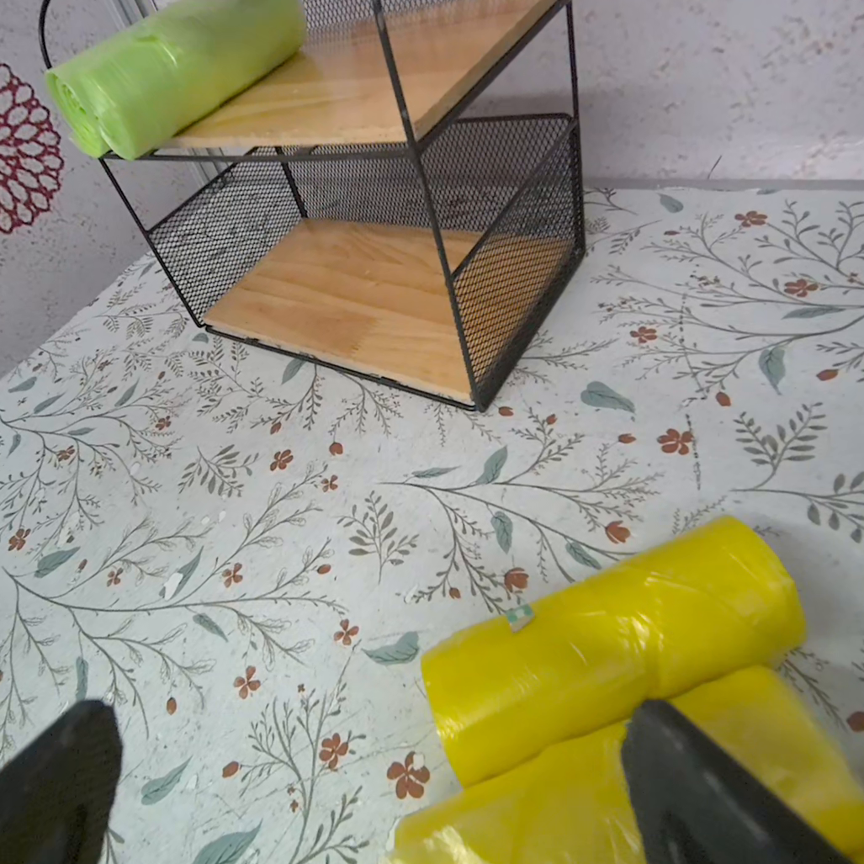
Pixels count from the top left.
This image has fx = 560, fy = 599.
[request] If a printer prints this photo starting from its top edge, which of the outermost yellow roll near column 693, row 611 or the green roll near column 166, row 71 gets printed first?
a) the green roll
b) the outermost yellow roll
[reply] a
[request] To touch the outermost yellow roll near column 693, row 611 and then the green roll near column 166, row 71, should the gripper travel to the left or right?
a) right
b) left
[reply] b
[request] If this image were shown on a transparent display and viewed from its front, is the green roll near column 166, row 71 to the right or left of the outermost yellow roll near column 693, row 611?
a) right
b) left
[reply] b
